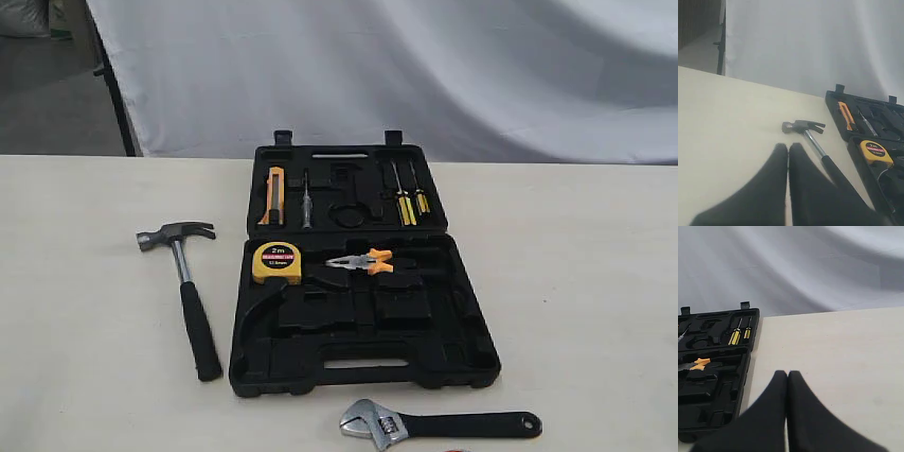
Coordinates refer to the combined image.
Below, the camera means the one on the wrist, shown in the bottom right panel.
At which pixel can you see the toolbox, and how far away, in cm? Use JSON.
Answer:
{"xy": [737, 384], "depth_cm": 39.8}

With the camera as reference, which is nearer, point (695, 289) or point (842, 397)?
point (842, 397)

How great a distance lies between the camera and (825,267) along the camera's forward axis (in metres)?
0.734

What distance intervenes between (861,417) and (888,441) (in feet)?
0.158

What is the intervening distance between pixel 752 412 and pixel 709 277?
75.5 centimetres

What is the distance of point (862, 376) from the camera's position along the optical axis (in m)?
0.434

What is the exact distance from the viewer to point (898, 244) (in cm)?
70.6

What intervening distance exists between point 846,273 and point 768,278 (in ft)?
0.820

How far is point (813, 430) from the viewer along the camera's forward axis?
67 mm

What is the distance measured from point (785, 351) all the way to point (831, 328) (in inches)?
5.78

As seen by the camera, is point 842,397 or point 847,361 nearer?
point 842,397

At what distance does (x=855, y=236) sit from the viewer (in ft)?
2.269

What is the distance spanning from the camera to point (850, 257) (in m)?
0.721

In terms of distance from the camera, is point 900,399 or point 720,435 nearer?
point 720,435

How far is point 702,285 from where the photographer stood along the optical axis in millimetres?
763

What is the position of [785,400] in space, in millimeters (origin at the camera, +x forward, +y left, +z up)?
(90, 2, -23)

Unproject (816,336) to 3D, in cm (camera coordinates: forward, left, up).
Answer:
(57.2, -6.2, 0.5)

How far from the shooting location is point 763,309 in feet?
2.645
